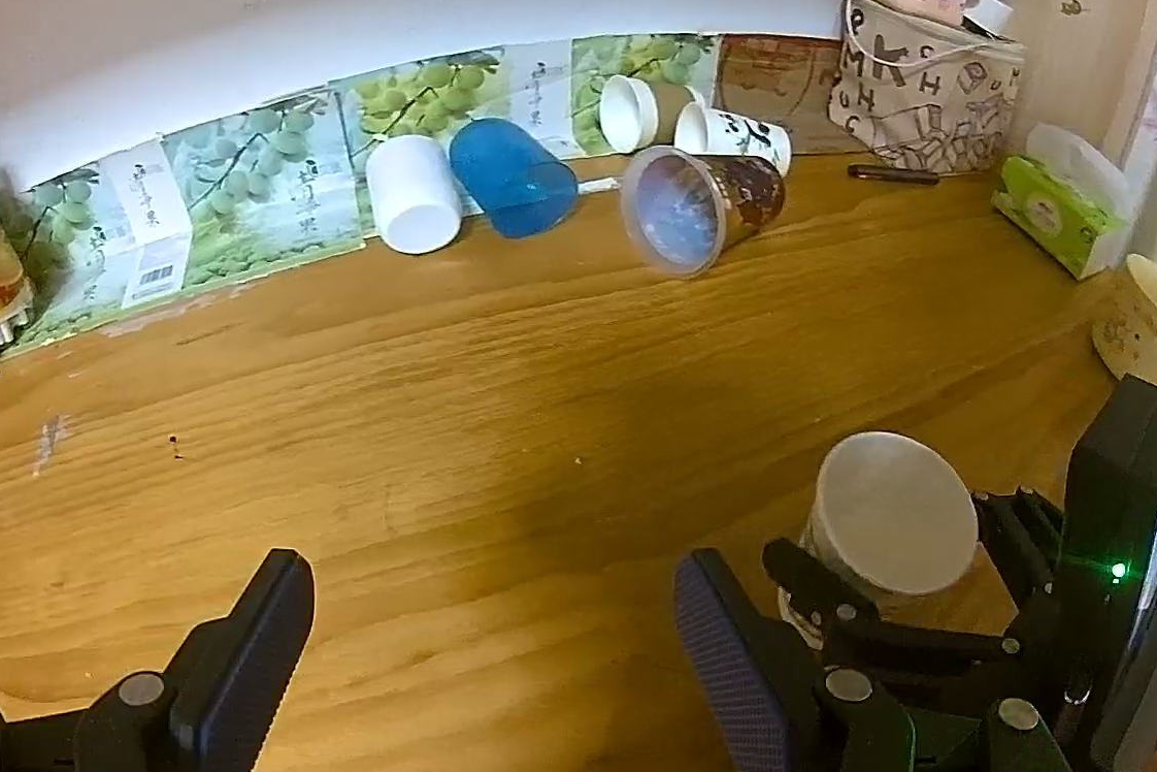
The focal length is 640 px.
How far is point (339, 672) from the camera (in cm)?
25.9
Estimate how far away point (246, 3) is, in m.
0.40
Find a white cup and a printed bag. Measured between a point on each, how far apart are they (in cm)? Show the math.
White cup: at (408, 173), depth ~ 44.0 cm
Printed bag: at (924, 90), depth ~ 44.6 cm
Gap in the image plane ~ 49.0 cm
Depth gap = 44.6 - 44.0 = 0.6 cm
Total distance = sqrt(gap in the image plane**2 + depth gap**2) = sqrt(49.0**2 + 0.6**2) = 49.0 cm
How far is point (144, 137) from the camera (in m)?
0.45
